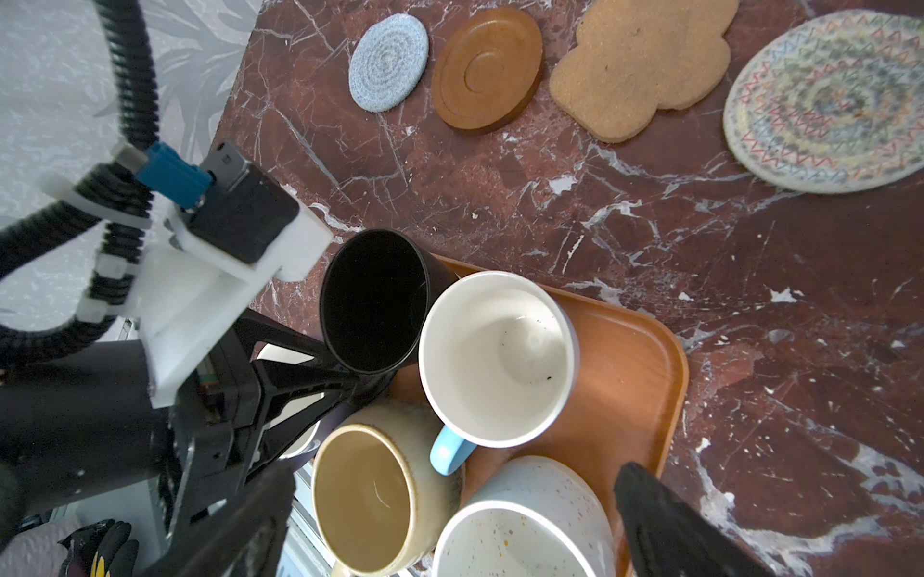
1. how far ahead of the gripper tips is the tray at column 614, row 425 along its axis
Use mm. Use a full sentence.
In the pointing direction, the distance still to close between the jaws and the tray at column 614, row 425 is 101 mm.
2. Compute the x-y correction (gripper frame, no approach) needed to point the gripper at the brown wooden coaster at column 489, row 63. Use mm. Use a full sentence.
The sideways and vertical offset from the gripper's axis to the brown wooden coaster at column 489, row 63 is 41 mm right and 128 mm up.
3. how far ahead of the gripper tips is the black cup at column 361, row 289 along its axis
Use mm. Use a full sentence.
In the pointing direction, the distance still to close between the jaws and the black cup at column 361, row 289 is 164 mm.
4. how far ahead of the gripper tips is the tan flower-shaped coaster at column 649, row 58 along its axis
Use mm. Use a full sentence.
In the pointing direction, the distance still to close between the jaws and the tan flower-shaped coaster at column 649, row 58 is 229 mm.
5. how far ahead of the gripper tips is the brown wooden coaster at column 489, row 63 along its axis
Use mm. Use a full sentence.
In the pointing direction, the distance still to close between the jaws and the brown wooden coaster at column 489, row 63 is 300 mm.
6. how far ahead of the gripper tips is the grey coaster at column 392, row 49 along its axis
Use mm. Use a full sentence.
In the pointing direction, the distance still to close between the jaws and the grey coaster at column 392, row 49 is 374 mm.
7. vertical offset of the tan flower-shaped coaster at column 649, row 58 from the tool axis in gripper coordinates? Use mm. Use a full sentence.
The TCP, moving up or down in gripper coordinates to center on the tan flower-shaped coaster at column 649, row 58, needs to go 123 mm up.
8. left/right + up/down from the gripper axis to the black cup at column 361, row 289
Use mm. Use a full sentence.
Aligning the claw with the black cup at column 361, row 289 in the gripper's own frame takes 65 mm left and 25 mm down.
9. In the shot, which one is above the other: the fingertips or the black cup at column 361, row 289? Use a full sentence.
In the shot, the black cup at column 361, row 289 is above the fingertips.
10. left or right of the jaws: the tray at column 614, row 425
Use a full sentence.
To reach the tray at column 614, row 425, the hand has to go right.
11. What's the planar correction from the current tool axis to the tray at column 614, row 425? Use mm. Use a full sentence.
In the end effector's frame, pointing the fingers straight at the tray at column 614, row 425 calls for a shift of 118 mm right and 95 mm down.
